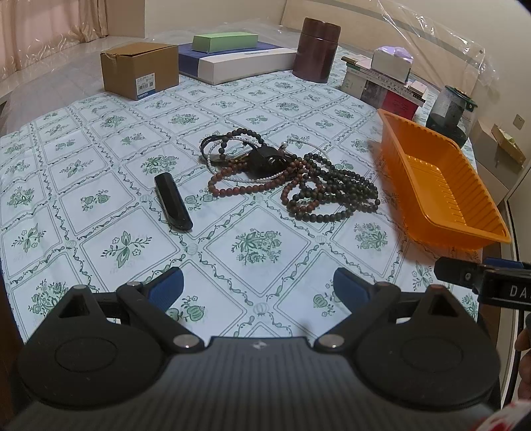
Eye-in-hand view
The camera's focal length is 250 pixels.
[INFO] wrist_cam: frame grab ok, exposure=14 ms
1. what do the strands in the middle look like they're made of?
Beads, strung together
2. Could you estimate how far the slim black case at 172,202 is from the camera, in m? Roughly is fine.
0.24 meters
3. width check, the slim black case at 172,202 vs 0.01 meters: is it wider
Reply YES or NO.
YES
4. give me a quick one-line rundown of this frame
A black gripper is over a table with a leafy green-on-white cloth, which holds beaded strands, a slim black object, several boxes and an orange container.
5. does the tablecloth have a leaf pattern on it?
Yes, green leaves
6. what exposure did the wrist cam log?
The log shows an exposure of 14 ms.
